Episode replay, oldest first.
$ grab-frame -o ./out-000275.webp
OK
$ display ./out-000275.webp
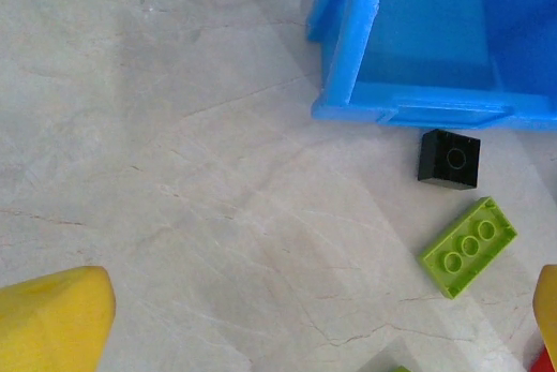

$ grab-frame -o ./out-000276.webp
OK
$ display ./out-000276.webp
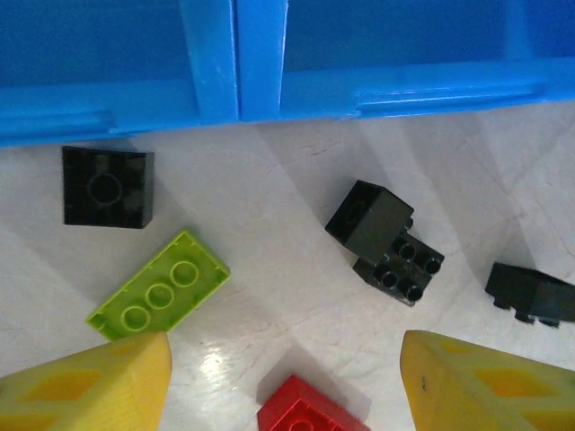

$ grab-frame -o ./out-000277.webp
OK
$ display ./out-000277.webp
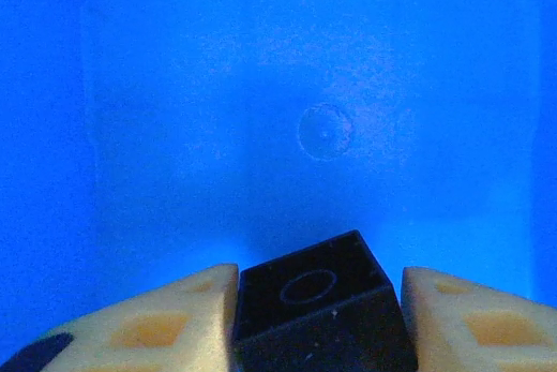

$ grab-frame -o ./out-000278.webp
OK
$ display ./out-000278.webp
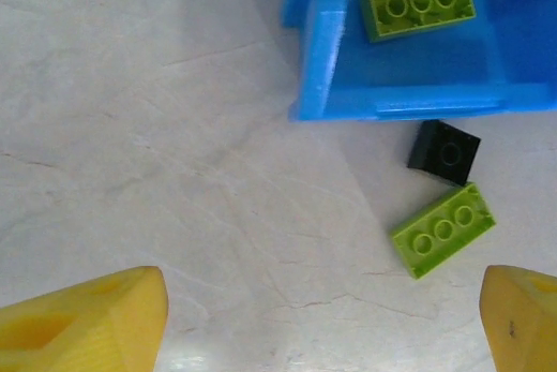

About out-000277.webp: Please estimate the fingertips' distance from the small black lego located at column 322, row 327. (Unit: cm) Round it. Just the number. 2
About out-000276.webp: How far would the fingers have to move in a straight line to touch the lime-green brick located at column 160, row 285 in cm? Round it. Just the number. 9
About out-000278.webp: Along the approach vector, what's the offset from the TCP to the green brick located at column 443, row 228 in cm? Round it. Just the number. 14
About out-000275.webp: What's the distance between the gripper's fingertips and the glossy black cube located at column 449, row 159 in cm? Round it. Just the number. 19
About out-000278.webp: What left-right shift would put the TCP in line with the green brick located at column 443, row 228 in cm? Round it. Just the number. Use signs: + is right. 8
